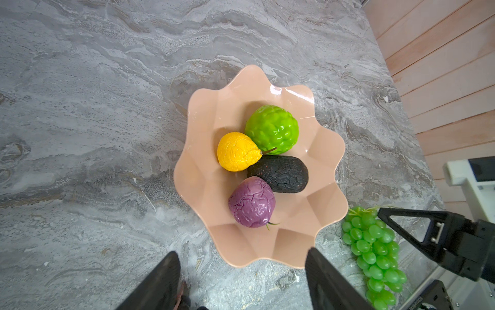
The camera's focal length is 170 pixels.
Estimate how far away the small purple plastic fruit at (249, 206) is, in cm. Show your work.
True size ~ 5.6 cm
Opposite edges: (236, 220), (270, 187)
Size in pixels = sqrt((270 - 236)**2 + (220 - 187)**2) = 47 px
Distance = focal length * true size / size in pixels = 170 * 5.6 / 47 = 20.3 cm
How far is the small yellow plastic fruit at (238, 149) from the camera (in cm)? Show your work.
True size ~ 5.1 cm
Opposite edges: (221, 165), (251, 139)
Size in pixels = sqrt((251 - 221)**2 + (165 - 139)**2) = 40 px
Distance = focal length * true size / size in pixels = 170 * 5.1 / 40 = 21.7 cm
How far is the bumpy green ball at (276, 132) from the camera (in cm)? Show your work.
True size ~ 6.8 cm
Opposite edges: (255, 111), (291, 147)
Size in pixels = sqrt((291 - 255)**2 + (147 - 111)**2) = 51 px
Distance = focal length * true size / size in pixels = 170 * 6.8 / 51 = 22.7 cm
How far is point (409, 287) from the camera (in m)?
0.36
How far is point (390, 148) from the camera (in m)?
0.43
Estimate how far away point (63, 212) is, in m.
0.20
